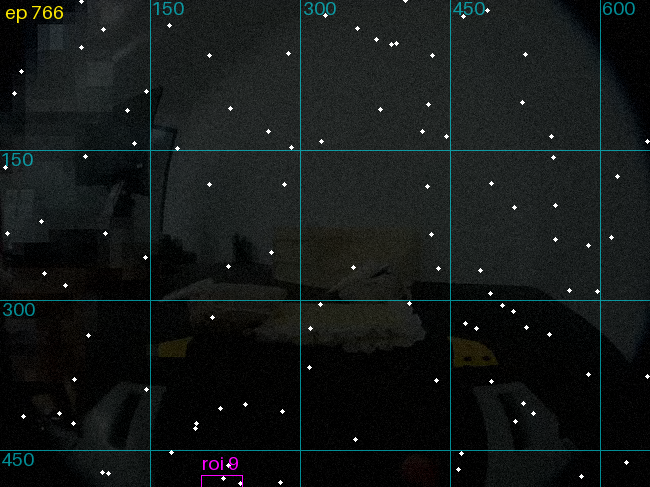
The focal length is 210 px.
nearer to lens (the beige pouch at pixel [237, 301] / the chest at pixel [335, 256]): beige pouch
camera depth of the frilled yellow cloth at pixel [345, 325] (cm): 21.8
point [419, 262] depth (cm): 57.9
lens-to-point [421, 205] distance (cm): 57.5
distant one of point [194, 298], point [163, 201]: point [163, 201]
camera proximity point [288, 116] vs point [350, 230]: point [350, 230]
